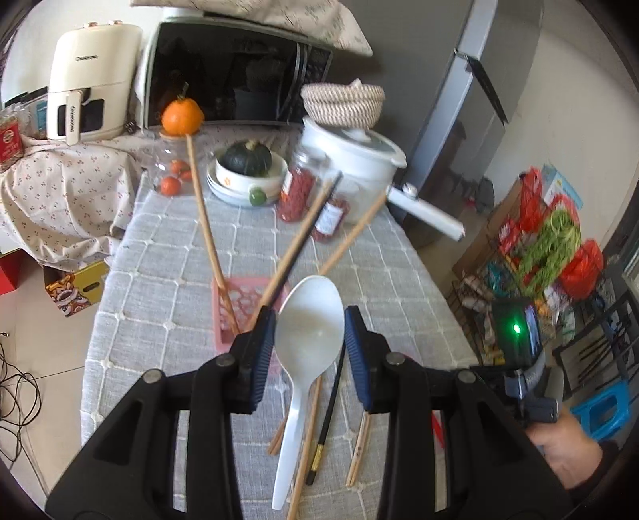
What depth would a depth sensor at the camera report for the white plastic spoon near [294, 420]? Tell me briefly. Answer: Around 10.9 centimeters.
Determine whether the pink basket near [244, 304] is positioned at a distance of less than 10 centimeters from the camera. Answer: no
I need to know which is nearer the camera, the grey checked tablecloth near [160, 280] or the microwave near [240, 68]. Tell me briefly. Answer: The grey checked tablecloth, by the look of it.
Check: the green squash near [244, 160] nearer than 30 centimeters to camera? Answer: no
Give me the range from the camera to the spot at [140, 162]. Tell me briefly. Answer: Somewhere near 43.9 centimeters.
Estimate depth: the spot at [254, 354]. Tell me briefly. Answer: About 8.4 centimeters from the camera.
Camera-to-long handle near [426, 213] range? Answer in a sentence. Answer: The camera is 49.2 centimeters from the long handle near [426, 213].
